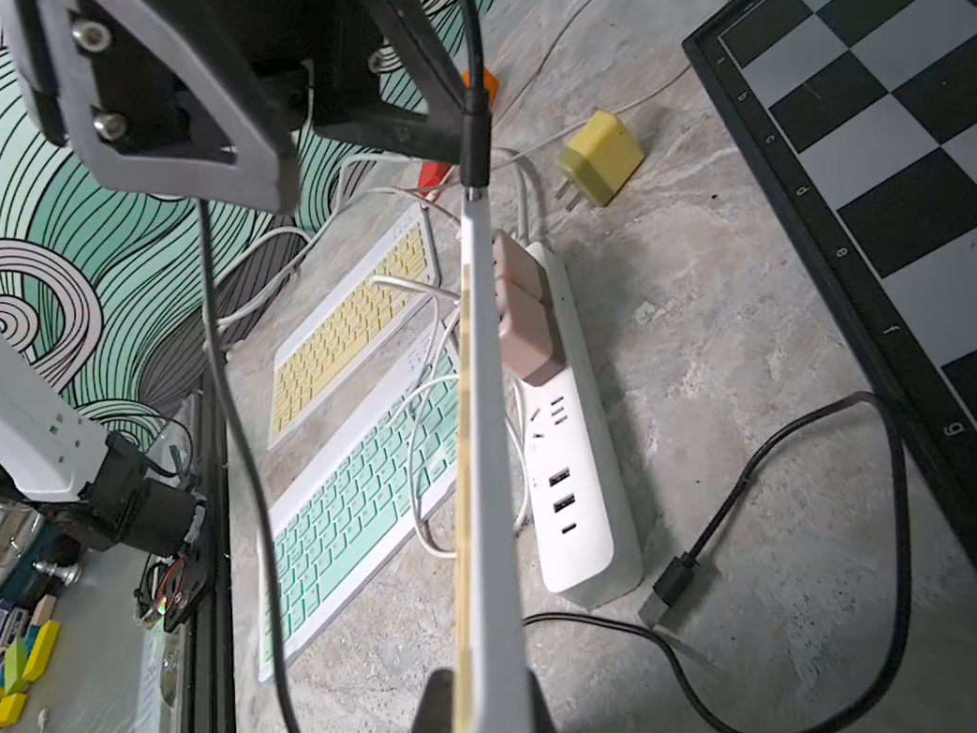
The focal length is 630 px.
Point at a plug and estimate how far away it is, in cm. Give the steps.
Pixel: (680, 571)
Endpoints: (642, 622), (693, 556)
Size in pixels = √((693 - 642)² + (622 - 556)²) = 83 px
Real size ≈ 3.7 cm
Depth = focal length × real size / size in pixels = 630 × 3.7 / 83 = 28.1 cm
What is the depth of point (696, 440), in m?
0.299
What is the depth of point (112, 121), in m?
0.170
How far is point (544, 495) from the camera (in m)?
0.314
